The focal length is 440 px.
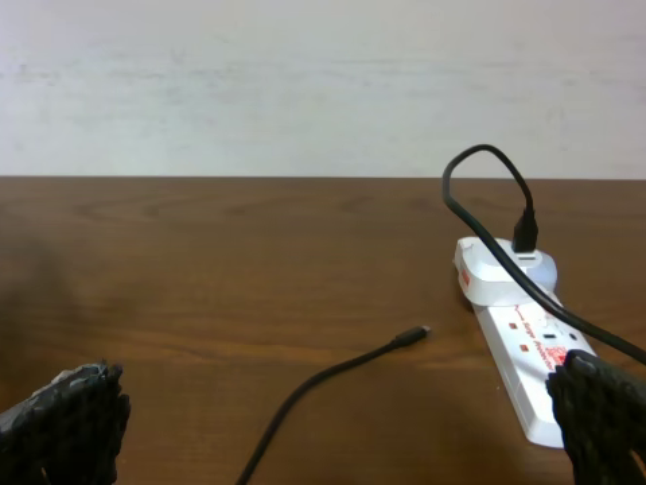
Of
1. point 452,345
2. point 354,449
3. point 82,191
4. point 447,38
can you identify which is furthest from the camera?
point 82,191

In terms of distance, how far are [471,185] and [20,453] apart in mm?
595

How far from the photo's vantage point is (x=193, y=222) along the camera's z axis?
506 millimetres

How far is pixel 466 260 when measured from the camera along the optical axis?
0.355 metres

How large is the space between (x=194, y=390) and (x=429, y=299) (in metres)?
0.207

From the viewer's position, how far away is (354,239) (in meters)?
0.472

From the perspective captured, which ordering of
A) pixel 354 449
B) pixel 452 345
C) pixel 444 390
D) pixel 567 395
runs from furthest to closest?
pixel 452 345, pixel 444 390, pixel 354 449, pixel 567 395

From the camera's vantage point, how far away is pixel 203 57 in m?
0.546

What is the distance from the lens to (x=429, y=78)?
553 millimetres

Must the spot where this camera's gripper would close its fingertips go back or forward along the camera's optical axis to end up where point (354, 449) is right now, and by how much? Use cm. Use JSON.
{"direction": "forward", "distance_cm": 16.5}

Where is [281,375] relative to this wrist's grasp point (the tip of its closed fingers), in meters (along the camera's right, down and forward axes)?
(-0.030, 0.060, 0.215)

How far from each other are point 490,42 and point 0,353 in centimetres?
59.3

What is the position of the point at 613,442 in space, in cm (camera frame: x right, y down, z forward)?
(5.4, 3.7, 8.0)

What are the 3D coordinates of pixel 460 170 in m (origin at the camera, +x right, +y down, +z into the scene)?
(0.195, -0.102, 0.615)

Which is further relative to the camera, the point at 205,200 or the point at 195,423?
the point at 205,200

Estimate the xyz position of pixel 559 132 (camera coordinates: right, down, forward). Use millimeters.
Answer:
(318, -148, 581)

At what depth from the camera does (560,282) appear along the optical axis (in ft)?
1.331

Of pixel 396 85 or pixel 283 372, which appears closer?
pixel 283 372

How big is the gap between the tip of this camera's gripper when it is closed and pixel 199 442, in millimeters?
207

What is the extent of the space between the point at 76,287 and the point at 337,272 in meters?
0.242

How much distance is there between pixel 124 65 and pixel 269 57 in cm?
18.5

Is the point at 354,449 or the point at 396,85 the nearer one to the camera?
the point at 354,449

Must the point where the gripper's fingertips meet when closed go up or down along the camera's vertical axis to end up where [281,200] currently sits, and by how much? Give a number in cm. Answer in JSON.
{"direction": "up", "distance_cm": 8.8}

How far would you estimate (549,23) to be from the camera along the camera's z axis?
0.517 metres

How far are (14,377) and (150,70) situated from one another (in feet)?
1.301

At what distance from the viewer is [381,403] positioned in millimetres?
289

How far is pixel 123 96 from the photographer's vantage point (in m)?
0.569
